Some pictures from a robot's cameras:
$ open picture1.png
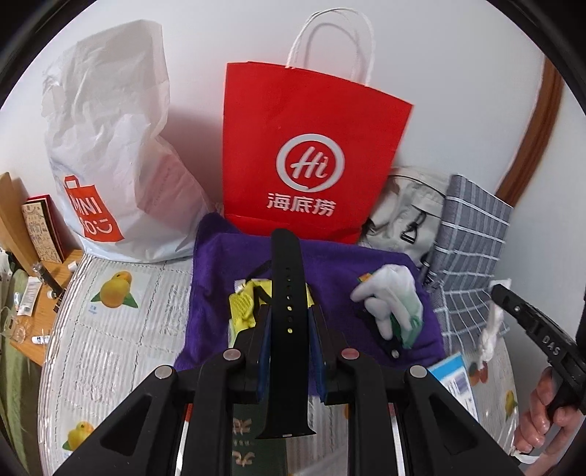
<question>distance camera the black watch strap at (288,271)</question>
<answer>13.1 centimetres</answer>
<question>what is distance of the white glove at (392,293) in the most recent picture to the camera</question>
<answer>28.6 centimetres</answer>
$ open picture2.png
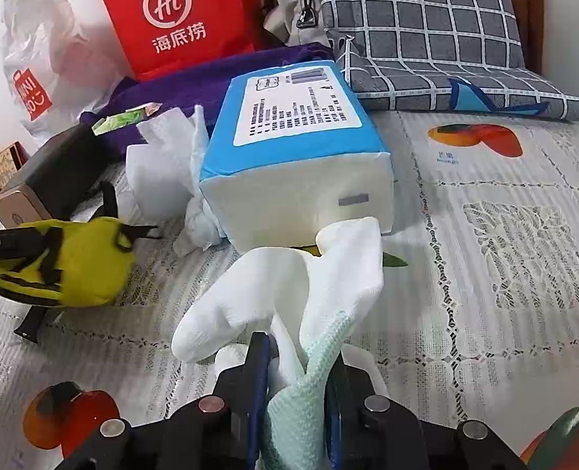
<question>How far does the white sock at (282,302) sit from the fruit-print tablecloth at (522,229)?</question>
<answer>14.6 centimetres</answer>
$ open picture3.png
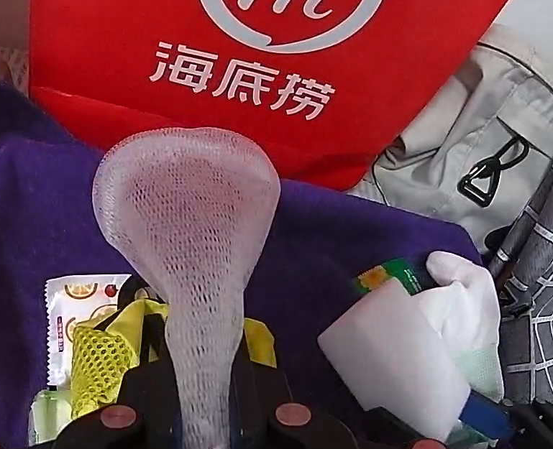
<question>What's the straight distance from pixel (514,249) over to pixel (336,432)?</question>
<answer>30.1 centimetres</answer>
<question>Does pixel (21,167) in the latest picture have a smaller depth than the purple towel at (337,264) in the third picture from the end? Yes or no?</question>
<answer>yes</answer>
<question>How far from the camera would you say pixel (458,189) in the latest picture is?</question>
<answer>32.0 centimetres</answer>
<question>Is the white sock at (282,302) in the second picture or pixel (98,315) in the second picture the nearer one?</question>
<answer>the white sock at (282,302) in the second picture</answer>
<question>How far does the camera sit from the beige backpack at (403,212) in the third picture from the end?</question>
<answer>35.4 centimetres</answer>
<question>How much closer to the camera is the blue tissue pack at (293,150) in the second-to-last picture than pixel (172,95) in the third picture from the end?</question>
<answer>12.2 centimetres</answer>
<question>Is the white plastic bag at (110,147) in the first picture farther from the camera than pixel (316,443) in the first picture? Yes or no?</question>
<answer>no</answer>
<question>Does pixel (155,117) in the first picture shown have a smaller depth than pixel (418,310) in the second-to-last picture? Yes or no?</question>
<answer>no</answer>
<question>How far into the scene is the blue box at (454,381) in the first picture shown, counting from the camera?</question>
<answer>20.1 centimetres</answer>
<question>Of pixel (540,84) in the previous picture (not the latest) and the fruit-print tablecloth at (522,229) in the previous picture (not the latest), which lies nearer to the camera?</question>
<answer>the fruit-print tablecloth at (522,229) in the previous picture (not the latest)</answer>
